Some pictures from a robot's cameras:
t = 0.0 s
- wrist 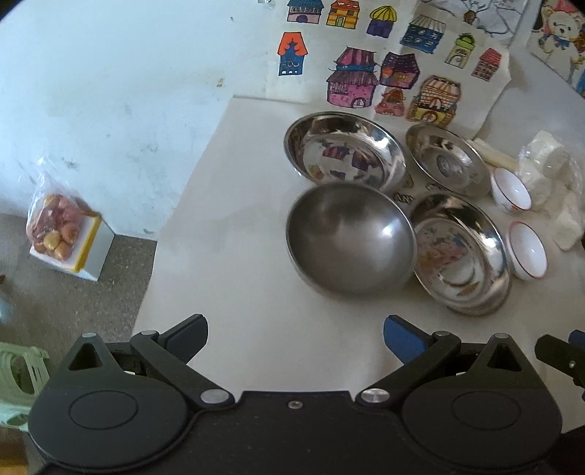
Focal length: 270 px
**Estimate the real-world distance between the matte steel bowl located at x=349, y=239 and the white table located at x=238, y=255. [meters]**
0.12

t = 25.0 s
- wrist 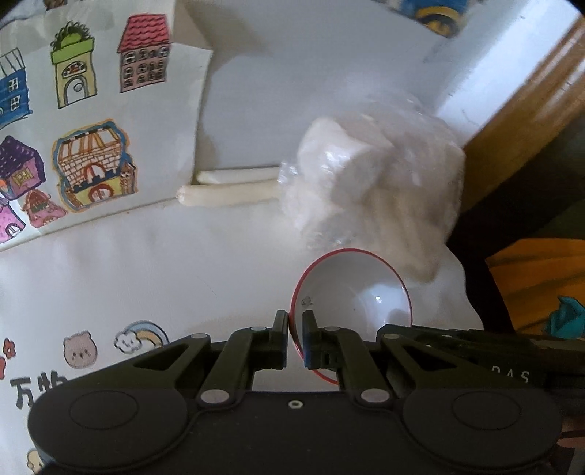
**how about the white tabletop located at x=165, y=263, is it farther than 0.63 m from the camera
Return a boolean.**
false

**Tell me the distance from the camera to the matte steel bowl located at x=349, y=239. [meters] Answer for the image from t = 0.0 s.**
0.28

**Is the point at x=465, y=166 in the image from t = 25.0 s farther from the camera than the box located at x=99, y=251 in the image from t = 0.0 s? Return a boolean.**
false

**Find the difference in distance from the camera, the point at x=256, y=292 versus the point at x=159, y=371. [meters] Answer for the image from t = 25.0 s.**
0.20

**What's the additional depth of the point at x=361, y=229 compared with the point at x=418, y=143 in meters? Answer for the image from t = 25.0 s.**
0.07

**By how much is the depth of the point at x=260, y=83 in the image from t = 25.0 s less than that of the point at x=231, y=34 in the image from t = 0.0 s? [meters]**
0.11

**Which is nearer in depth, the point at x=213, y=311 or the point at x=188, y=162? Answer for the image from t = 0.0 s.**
point at x=213, y=311

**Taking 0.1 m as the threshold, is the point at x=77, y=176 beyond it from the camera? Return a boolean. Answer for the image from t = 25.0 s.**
true

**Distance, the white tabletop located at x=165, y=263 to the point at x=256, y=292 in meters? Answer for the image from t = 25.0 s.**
0.10

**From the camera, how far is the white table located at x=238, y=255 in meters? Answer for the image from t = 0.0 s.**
0.28

